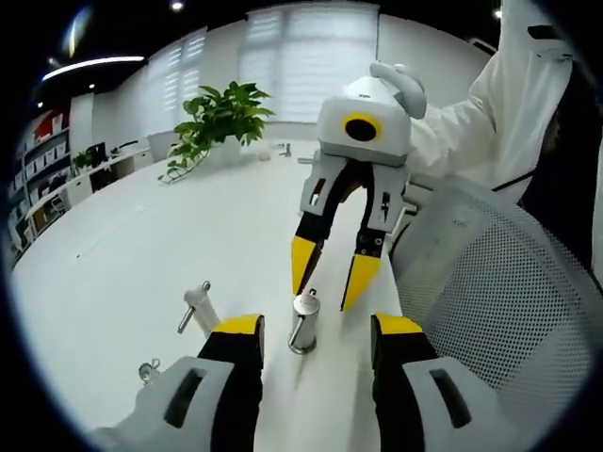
[request] Can you tell how far the surface at 294,127 is from the camera?
[reply] 209.3 cm
[request] Compute the depth of the surface at 331,389 in camera coordinates.
[reply] 12.7 cm
[request] Find the distance between the surface at 270,198 and the camera.
[reply] 46.3 cm
